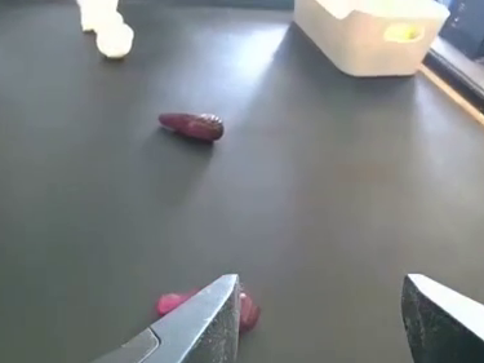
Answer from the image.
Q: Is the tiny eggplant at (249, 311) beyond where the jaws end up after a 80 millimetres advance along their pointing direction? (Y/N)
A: Y
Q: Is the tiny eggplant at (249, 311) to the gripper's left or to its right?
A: left
